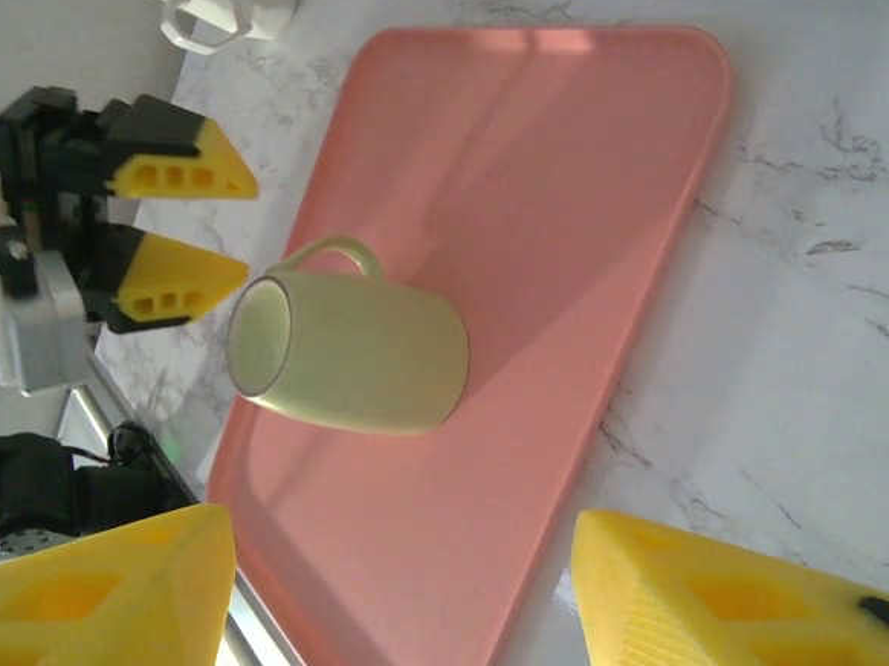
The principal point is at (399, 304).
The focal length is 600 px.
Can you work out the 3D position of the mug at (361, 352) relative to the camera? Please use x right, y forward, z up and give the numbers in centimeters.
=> (-1.8, 27.6, -2.2)
